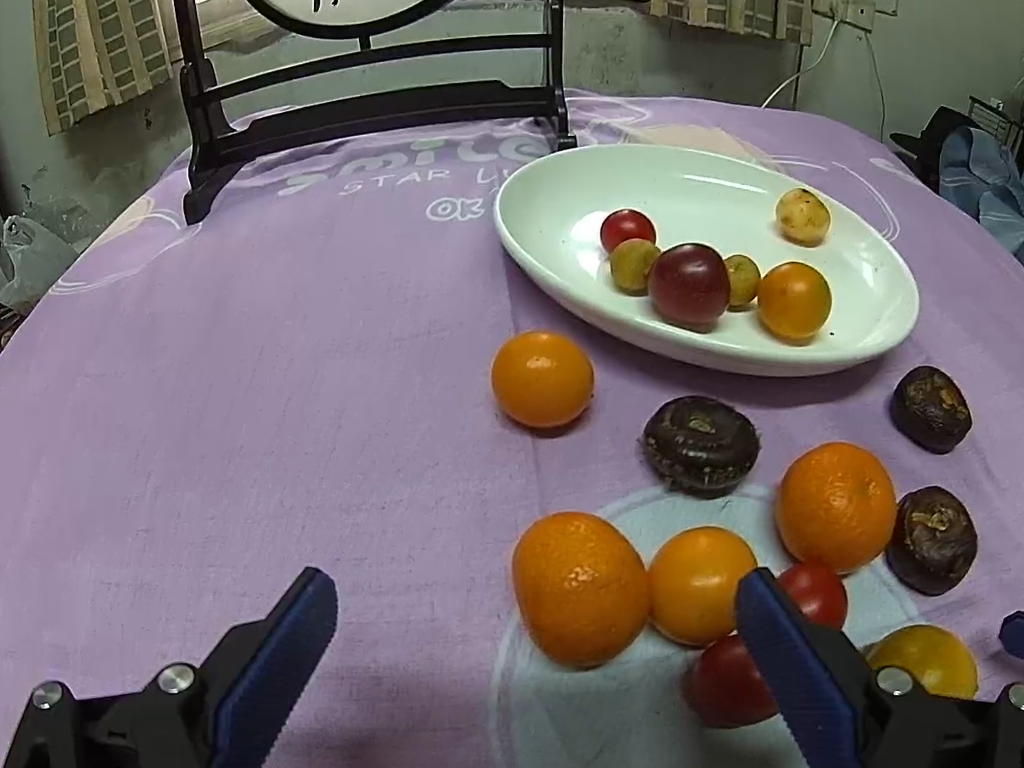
Question: Toward the speckled yellow fruit at (802, 215): must the red cherry tomato at (629, 230) shift left or right in the frame?
1) right
2) left
Answer: 1) right

Question: in the image, relative to the small orange at (542, 378), is the speckled yellow fruit at (802, 215) left or right?
1) right
2) left
Answer: 1) right

Question: To reach the small orange at (542, 378), which vertical direction in the picture must the red cherry tomato at (629, 230) travel?
1) up
2) down
Answer: 2) down

Question: With respect to the camera, is the small orange at (542, 378) moved farther or closer when it's brought to the speckled yellow fruit at (802, 215)?
1) farther
2) closer
Answer: 1) farther

Question: Would the small orange at (542, 378) be narrow enough for fingers opened to 20 millimeters?
1) Yes
2) No
Answer: 2) No

